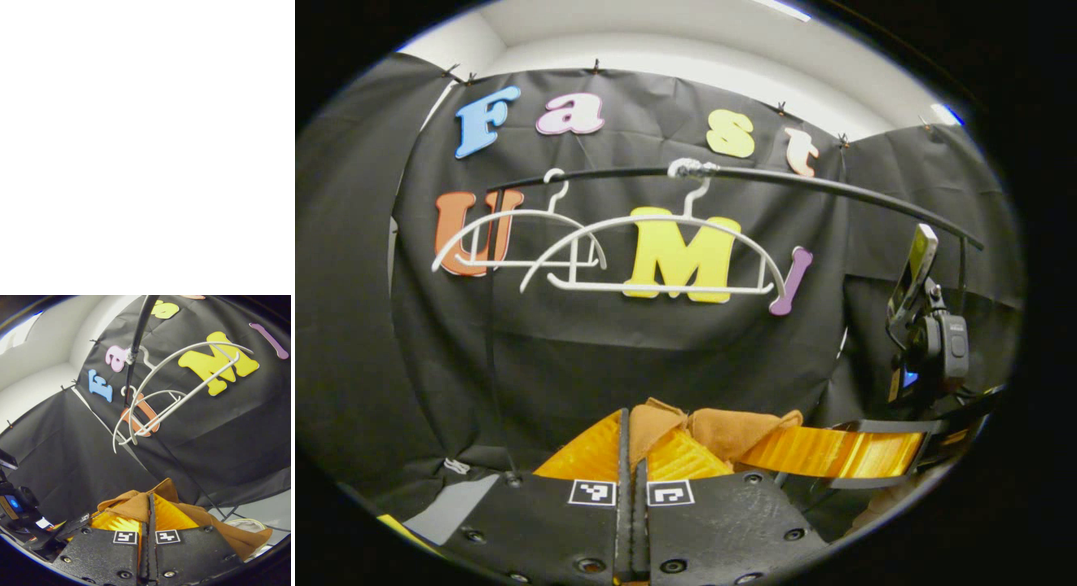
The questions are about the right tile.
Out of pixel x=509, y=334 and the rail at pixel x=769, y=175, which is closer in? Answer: rail at pixel x=769, y=175
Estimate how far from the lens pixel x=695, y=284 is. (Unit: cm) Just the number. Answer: 75.6
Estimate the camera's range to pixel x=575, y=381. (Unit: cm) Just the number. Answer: 70.4
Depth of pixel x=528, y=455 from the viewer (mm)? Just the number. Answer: 707
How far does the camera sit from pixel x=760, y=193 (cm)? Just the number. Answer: 78.5
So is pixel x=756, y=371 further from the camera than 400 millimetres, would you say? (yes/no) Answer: yes
